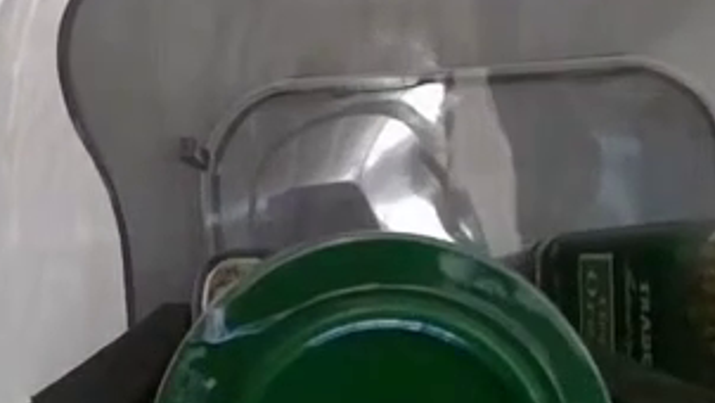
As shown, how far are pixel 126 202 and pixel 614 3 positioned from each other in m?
0.115

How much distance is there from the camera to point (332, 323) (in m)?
0.071

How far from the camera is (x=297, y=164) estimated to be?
18.5 cm

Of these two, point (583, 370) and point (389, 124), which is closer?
point (583, 370)

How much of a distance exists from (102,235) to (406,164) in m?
0.076

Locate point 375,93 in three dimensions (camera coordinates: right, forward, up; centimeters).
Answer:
(0.4, 18.7, 2.6)

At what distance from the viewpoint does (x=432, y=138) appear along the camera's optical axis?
0.611 feet

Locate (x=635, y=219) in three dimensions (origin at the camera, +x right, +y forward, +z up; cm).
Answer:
(6.5, 18.7, -0.4)

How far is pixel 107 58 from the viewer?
0.365 ft

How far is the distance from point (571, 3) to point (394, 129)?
0.173 feet

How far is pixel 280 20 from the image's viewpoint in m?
0.140

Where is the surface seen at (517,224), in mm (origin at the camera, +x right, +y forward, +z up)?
(37, 186, -5)

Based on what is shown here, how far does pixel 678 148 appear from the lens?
18.8 centimetres

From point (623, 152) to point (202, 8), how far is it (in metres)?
0.111

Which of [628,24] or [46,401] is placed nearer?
[46,401]

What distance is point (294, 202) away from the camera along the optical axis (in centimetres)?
18.4

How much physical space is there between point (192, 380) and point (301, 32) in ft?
0.310

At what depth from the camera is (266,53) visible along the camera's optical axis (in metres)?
0.159

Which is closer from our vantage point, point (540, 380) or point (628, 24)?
point (540, 380)

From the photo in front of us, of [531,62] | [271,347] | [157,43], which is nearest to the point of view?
[271,347]

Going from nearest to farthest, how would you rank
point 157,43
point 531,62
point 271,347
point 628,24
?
point 271,347
point 157,43
point 628,24
point 531,62

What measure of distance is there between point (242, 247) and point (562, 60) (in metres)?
0.087

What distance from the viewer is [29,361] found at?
18.0cm
